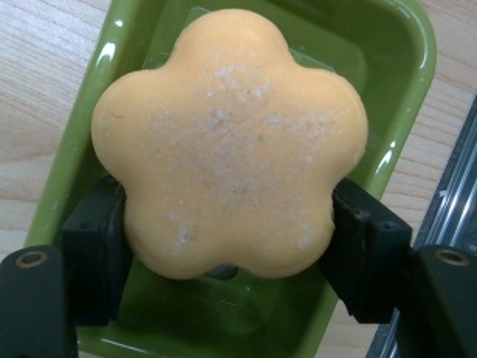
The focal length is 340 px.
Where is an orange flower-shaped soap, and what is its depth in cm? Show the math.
Position in the image: (231, 140)
Endpoints: (127, 238), (340, 76)
Apparent size = √((340 − 127)² + (238 − 76)²) = 268 px
Actual size ≈ 6.2 cm
Depth = focal length × actual size / apparent size = 340 × 6.2 / 268 = 7.9 cm
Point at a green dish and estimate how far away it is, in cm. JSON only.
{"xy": [183, 321], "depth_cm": 12.2}
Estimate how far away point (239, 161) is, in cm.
7.4
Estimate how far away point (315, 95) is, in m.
0.072
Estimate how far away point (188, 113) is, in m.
0.071
